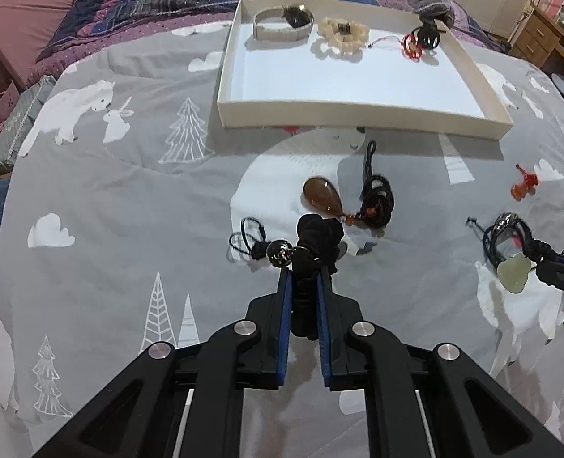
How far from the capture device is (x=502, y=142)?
250 mm

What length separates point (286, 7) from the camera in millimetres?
273

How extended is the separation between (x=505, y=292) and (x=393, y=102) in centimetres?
22.6

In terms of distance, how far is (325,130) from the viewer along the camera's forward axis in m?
0.242

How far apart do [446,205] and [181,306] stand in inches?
9.23

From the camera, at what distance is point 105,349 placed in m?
0.168

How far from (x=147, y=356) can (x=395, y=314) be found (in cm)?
17.3

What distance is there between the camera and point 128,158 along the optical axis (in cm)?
22.8

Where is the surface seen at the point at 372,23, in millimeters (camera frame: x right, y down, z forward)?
(130, -305, 312)

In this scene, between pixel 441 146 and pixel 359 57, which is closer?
pixel 441 146

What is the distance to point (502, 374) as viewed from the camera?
0.160 meters

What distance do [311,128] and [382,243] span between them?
12.2 cm

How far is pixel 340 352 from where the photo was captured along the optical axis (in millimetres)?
69

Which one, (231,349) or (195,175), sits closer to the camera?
(231,349)

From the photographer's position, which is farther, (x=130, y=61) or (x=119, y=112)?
(x=130, y=61)

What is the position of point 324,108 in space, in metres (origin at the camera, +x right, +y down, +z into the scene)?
(0.035, -0.103, 0.217)

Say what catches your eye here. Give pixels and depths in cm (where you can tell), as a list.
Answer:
- pale jade pendant [514,274]: 15.7 cm
- white tray [348,114]: 22.6 cm
- brown teardrop pendant [323,198]: 21.0 cm
- small black cord charm [252,240]
- bed [123,200]: 21.3 cm

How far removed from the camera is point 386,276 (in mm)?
195
